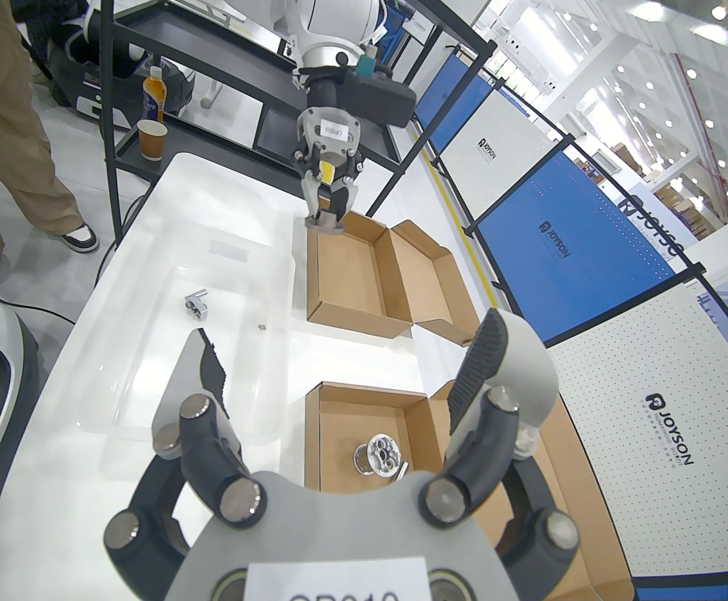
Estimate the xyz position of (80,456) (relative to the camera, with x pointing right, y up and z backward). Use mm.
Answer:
(-295, -175, -266)

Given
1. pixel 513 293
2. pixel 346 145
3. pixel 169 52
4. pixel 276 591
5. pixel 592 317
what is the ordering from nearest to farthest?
1. pixel 276 591
2. pixel 346 145
3. pixel 169 52
4. pixel 592 317
5. pixel 513 293

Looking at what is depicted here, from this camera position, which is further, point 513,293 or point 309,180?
point 513,293

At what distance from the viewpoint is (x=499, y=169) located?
2706 mm

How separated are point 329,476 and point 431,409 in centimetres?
19.2

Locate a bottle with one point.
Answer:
[152, 94]

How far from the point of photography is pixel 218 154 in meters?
0.764

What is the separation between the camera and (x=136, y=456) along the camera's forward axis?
29.5 cm

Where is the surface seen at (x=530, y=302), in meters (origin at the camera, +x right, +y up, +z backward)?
(1.377, -0.091, -2.135)

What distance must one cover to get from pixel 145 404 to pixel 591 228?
8.713 ft

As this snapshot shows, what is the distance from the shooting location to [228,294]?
0.460 m

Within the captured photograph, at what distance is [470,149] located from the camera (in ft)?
9.828

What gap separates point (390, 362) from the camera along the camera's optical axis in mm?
565

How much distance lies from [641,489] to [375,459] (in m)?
1.856

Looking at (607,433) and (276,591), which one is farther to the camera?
(607,433)

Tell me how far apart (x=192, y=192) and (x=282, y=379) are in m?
0.401

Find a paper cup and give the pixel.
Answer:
[152,139]

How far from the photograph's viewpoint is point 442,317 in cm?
67.0

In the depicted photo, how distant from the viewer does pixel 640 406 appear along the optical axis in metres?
1.356
